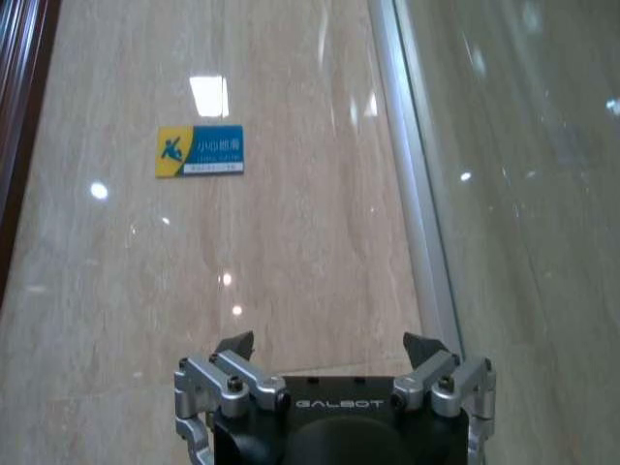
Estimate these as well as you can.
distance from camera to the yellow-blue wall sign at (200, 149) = 50 cm
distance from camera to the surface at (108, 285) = 43 cm
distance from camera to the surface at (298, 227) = 48 cm
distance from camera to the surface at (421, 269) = 47 cm
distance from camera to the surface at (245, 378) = 15 cm
